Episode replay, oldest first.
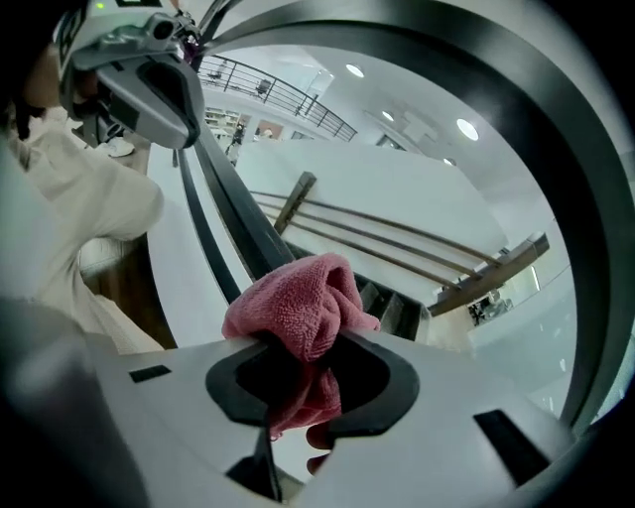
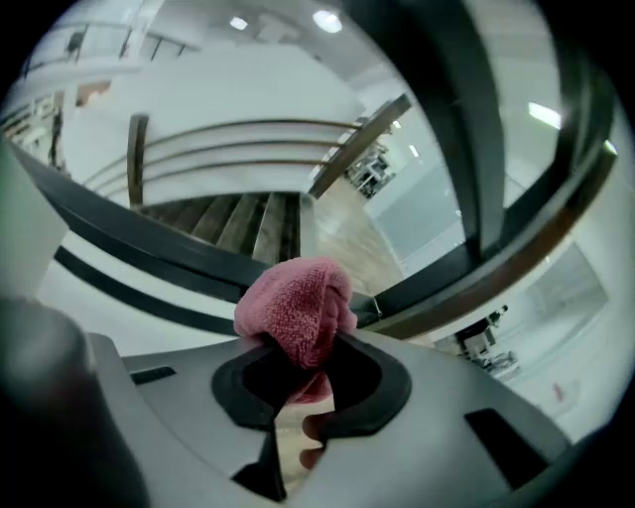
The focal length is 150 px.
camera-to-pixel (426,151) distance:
2.20m
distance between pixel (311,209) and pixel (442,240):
2.22m
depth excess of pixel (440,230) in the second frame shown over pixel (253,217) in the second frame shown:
0.77m
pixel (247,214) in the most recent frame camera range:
1.29m
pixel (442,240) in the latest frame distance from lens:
2.01m
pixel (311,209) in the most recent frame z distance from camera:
1.39m
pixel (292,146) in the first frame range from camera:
1.98m
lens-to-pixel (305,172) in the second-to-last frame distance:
1.80m
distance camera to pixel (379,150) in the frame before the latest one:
1.32m
